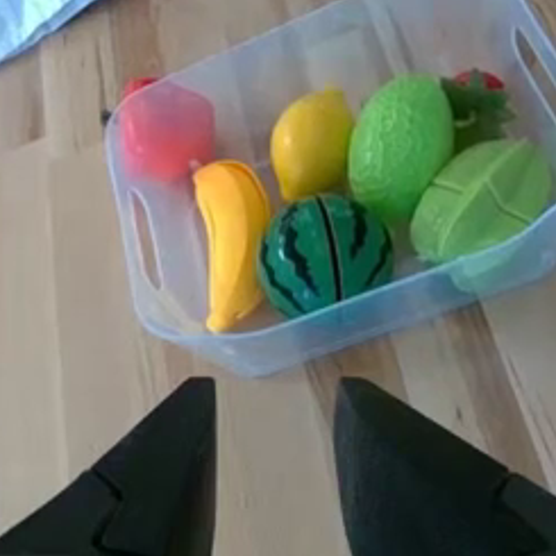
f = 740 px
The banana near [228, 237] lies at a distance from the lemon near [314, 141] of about 63 mm.
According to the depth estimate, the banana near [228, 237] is 353 mm from the camera.
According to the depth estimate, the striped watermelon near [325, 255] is 326 mm from the camera.
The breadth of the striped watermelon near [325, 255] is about 61 mm.
